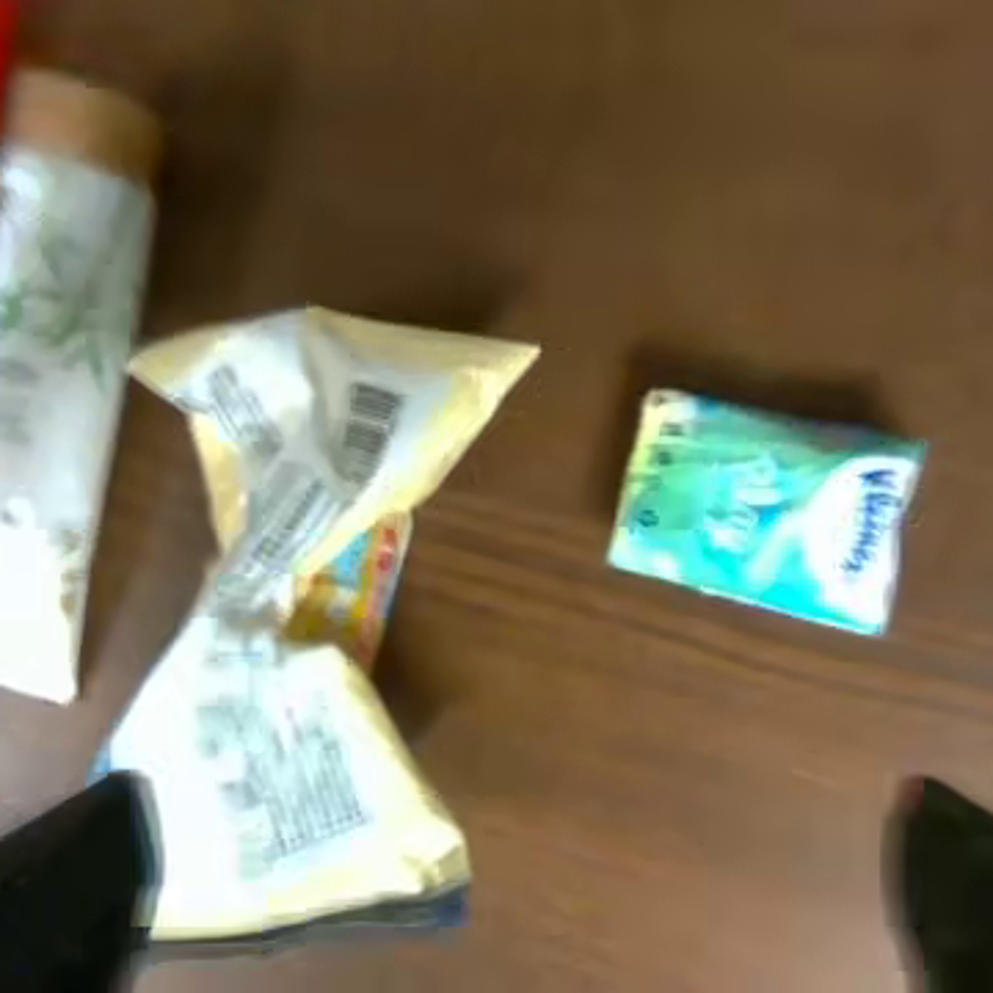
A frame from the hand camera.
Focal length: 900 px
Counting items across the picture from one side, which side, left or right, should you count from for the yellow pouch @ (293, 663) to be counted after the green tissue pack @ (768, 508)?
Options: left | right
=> right
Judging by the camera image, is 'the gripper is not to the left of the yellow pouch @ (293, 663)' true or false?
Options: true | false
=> true
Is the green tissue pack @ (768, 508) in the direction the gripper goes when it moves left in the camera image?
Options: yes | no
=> no
